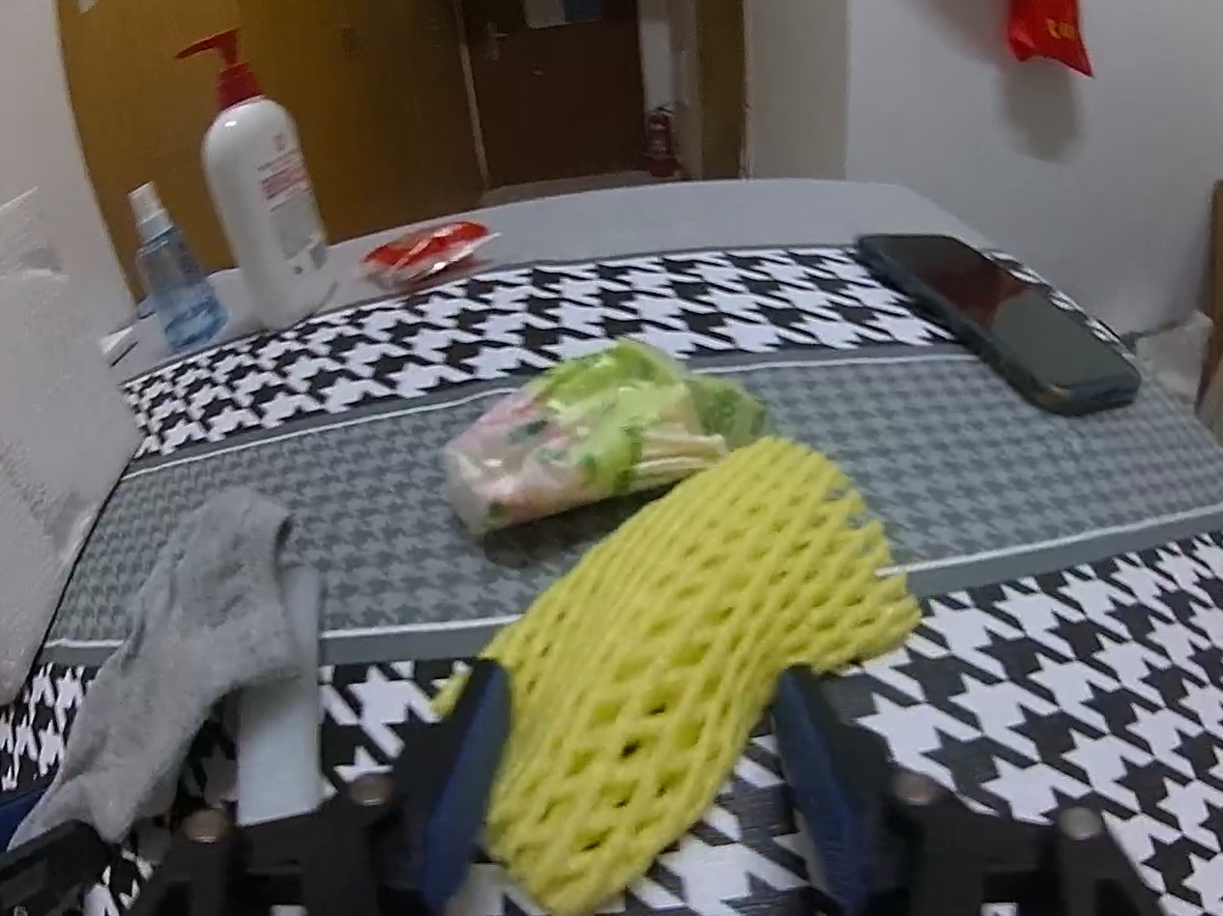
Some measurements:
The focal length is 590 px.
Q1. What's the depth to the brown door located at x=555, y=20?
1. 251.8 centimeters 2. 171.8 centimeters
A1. 1

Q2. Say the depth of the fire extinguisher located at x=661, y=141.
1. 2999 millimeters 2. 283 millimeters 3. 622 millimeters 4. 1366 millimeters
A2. 1

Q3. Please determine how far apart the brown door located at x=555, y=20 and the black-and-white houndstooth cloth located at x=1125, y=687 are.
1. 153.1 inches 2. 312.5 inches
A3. 1

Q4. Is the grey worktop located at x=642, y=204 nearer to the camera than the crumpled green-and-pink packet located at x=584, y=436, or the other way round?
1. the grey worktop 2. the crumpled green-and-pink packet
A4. 2

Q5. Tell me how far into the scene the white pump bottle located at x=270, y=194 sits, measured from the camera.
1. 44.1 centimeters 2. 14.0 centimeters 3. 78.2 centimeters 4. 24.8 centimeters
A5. 4

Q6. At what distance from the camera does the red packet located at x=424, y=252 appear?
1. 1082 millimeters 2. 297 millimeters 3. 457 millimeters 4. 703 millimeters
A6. 2

